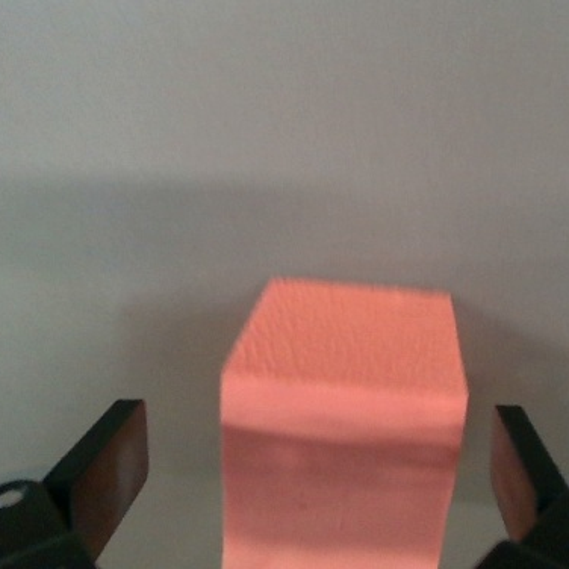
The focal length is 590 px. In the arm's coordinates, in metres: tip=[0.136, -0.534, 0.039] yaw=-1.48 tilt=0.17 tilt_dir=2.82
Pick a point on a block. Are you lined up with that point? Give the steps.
Block: pixel (344, 383)
Spot straight below the gripper: (320, 434)
Error right in the picture ≈ 0.009 m
Error up in the picture ≈ 0.026 m
Picture right, in the arm's axes = (cos(yaw), sin(yaw)) = (cos(-1.48), sin(-1.48)) = (0.091, -0.996)
Picture up, in the arm's axes = (-sin(yaw), cos(yaw)) = (0.996, 0.091)
Move = error right × picture right + error up × picture up = 0.009 × (0.091, -0.996) + 0.026 × (0.996, 0.091) = (0.027, -0.007) m
Goal = tip + move = (0.136, -0.534) + (0.027, -0.007) = (0.163, -0.541) m
Distance to move = √(0.027² + (-0.007)²) = 0.028 m
Lined up (within 0.02 m)? 0.028 ≥ 0.02, so no
